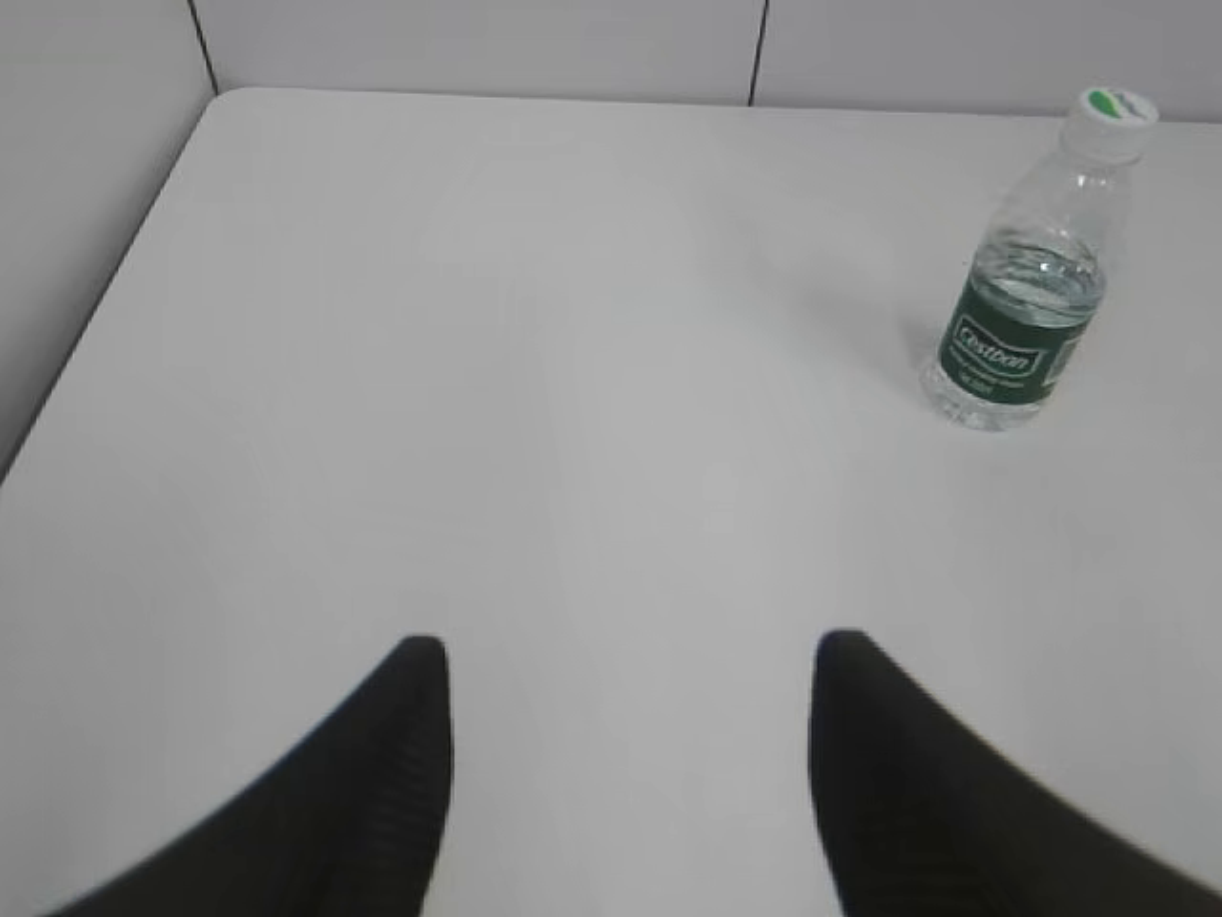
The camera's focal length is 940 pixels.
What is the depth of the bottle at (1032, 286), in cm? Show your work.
Actual size: about 17.2 cm
Endpoints: (964, 424), (1130, 93)
Size in pixels = sqrt((1130 - 964)^2 + (424 - 93)^2) = 370 px
Depth = focal length * actual size / size in pixels = 940 * 17.2 / 370 = 43.7 cm
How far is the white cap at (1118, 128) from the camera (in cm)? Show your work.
Actual size: about 3.3 cm
Endpoints: (1073, 109), (1146, 141)
Size in pixels = sqrt((1146 - 1073)^2 + (141 - 109)^2) = 80 px
Depth = focal length * actual size / size in pixels = 940 * 3.3 / 80 = 38.8 cm
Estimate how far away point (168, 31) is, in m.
0.61
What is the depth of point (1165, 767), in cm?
37.5
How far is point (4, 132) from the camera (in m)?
0.46
